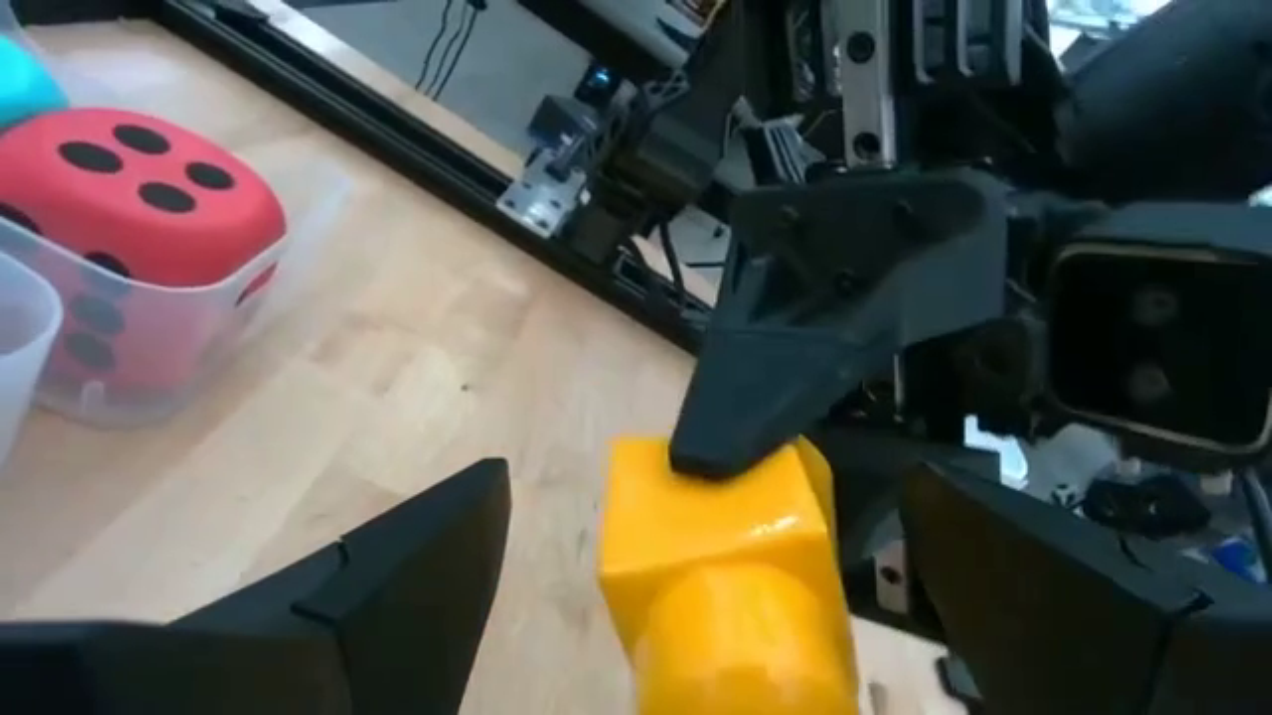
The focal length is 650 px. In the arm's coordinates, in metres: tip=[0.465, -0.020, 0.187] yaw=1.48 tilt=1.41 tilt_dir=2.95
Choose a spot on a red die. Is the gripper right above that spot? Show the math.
Red die: pixel (130, 191)
Where the gripper would land: (700, 477)
Offset right in the picture ≈ -0.164 m
Offset up in the picture ≈ 0.134 m
Picture right, in the arm's axes = (cos(yaw), sin(yaw)) = (cos(1.48), sin(1.48)) = (0.091, 0.996)
Picture up, in the arm's axes = (-sin(yaw), cos(yaw)) = (-0.996, 0.091)
Move = offset right × picture right + offset up × picture up = -0.164 × (0.091, 0.996) + 0.134 × (-0.996, 0.091) = (-0.148, -0.151) m
Goal = tip + move = (0.465, -0.020) + (-0.148, -0.151) = (0.317, -0.171) m
Distance to move = √((-0.148)² + (-0.151)²) = 0.211 m
Lined up (within 0.02 m)? 0.211 ≥ 0.02, so no
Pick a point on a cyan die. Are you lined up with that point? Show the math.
Cyan die: pixel (32, 96)
Where the gripper would land: (700, 477)
Offset right in the picture ≈ -0.214 m
Offset up in the picture ≈ 0.161 m
Picture right, in the arm's axes = (cos(yaw), sin(yaw)) = (cos(1.48), sin(1.48)) = (0.091, 0.996)
Picture up, in the arm's axes = (-sin(yaw), cos(yaw)) = (-0.996, 0.091)
Move = offset right × picture right + offset up × picture up = -0.214 × (0.091, 0.996) + 0.161 × (-0.996, 0.091) = (-0.180, -0.198) m
Goal = tip + move = (0.465, -0.020) + (-0.180, -0.198) = (0.285, -0.218) m
Distance to move = √((-0.180)² + (-0.198)²) = 0.268 m
Lined up (within 0.02 m)? 0.268 ≥ 0.02, so no
